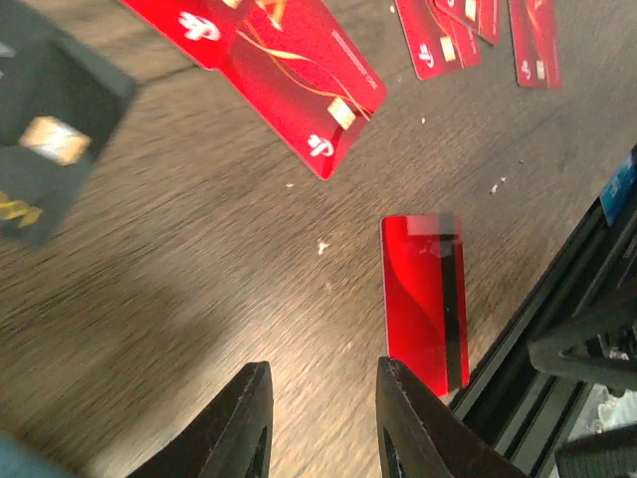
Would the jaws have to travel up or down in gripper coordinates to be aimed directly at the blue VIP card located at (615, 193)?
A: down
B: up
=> A: down
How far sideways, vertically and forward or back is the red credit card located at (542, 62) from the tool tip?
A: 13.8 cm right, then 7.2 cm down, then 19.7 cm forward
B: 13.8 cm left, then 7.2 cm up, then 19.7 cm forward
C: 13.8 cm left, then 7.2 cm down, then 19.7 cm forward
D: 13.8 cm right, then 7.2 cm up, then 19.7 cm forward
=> D: 13.8 cm right, then 7.2 cm up, then 19.7 cm forward
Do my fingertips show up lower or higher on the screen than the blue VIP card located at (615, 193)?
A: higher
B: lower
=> B: lower
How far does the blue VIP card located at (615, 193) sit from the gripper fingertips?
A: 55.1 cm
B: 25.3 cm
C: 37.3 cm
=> C: 37.3 cm
